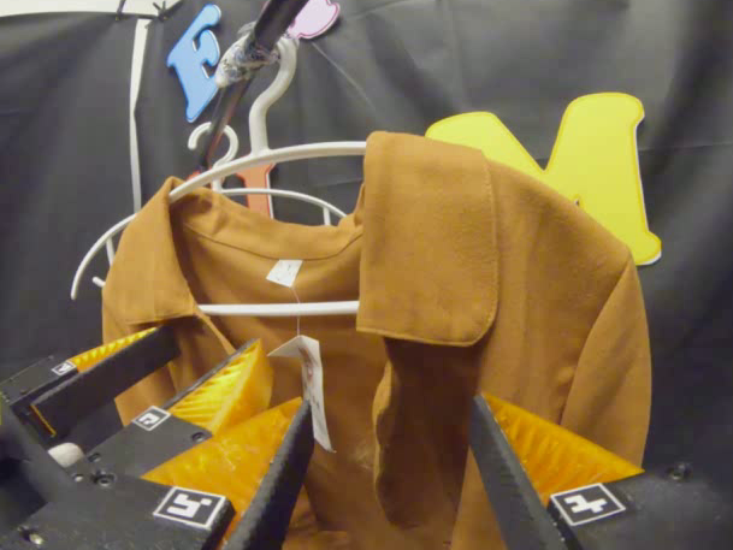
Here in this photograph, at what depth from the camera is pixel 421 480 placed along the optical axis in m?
0.207

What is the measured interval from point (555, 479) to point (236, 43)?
0.270 metres

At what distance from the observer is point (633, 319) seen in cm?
14.9

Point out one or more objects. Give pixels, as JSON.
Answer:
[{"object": "hanger", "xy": [266, 157]}]

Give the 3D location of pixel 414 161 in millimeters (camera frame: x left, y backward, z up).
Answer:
(-22, -167, 58)

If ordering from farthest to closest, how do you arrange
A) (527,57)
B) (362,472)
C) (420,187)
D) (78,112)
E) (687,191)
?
(78,112)
(527,57)
(687,191)
(362,472)
(420,187)

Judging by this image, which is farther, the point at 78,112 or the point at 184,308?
the point at 78,112

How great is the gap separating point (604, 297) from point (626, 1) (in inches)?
26.73

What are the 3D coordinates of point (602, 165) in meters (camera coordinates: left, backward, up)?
(-0.344, -0.468, 0.177)

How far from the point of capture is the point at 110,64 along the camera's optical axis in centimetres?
80.9

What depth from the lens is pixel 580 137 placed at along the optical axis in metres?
0.477

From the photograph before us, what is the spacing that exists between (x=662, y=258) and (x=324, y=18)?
2.711ft

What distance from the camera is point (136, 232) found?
0.242 metres

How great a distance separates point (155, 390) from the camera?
0.259 meters

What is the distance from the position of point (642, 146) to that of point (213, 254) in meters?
0.571

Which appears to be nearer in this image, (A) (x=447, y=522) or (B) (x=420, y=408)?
(B) (x=420, y=408)

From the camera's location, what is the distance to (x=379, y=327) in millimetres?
154

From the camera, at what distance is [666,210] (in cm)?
43.1
